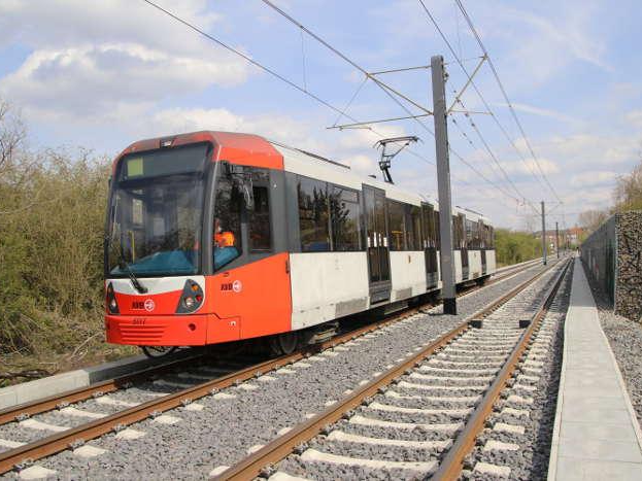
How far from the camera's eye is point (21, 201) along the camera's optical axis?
36.5 feet

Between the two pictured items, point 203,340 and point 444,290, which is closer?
point 203,340

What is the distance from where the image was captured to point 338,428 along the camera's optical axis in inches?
202

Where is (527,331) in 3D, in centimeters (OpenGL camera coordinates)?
(371, -163, -1025)

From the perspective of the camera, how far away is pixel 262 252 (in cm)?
751

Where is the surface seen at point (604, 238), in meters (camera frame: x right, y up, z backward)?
(9.93, 0.07, -19.91)

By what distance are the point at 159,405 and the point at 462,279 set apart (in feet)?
48.3

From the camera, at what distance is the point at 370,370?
7.68m

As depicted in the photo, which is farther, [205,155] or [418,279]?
[418,279]

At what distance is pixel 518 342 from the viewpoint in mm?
9124

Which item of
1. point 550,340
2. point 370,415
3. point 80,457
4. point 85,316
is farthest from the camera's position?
point 85,316

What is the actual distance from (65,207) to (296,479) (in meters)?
10.3

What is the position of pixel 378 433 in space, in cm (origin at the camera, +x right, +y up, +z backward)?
(51, -169, -502)

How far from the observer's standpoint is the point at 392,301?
1208 cm

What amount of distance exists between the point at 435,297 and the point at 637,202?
25763mm

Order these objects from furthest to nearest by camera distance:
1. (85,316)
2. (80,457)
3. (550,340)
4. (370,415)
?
1. (85,316)
2. (550,340)
3. (370,415)
4. (80,457)

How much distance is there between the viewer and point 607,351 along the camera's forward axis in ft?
26.3

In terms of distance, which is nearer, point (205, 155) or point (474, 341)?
point (205, 155)

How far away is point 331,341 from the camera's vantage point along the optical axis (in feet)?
32.8

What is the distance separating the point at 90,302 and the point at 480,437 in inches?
412

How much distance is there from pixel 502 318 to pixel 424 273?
95.7 inches

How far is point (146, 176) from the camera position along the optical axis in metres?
7.43

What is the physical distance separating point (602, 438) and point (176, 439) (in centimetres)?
353
